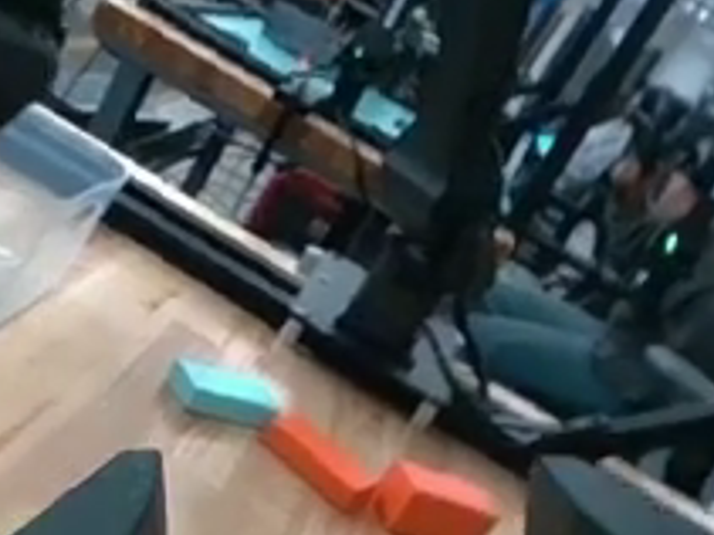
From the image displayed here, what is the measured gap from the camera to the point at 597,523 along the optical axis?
0.09 meters

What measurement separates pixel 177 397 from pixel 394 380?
8.45 inches

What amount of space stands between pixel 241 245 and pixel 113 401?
300 mm

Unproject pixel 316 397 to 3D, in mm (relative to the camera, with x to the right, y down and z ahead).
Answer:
(-26, 81, 678)

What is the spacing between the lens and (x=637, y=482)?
2.631ft

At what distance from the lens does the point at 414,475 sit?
1.898 ft

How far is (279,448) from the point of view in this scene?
0.58 meters

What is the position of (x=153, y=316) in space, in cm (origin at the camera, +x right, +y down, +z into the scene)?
(-12.3, 3.0, 65.3)

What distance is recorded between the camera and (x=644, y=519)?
0.296 ft

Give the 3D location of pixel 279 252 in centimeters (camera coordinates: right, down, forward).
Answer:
(-6.1, -1.1, 84.5)

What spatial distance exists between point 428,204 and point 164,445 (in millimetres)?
284

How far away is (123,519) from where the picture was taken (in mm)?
87

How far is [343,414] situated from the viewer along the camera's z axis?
67.9cm

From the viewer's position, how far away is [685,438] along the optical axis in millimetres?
756

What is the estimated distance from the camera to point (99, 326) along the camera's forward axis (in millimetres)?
593
